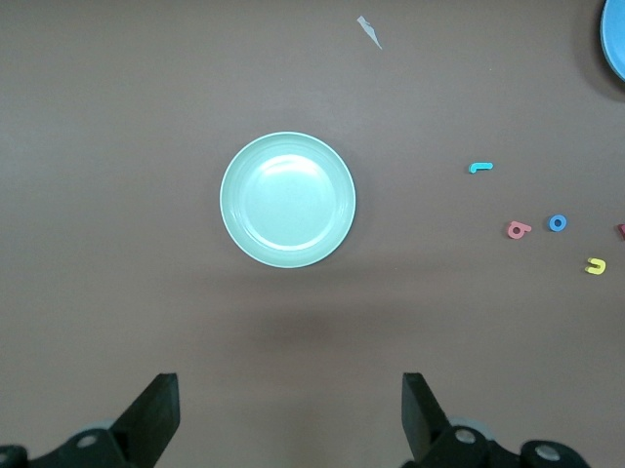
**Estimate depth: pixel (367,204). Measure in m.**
Somewhere near 0.574 metres.

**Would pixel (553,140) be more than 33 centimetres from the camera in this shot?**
Yes.

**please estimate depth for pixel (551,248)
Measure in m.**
About 0.575 metres.

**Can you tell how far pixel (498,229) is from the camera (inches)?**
It's about 22.6 inches away.

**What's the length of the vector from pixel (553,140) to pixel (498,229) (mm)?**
Around 150 millimetres.

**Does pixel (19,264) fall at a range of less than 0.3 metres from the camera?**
No.

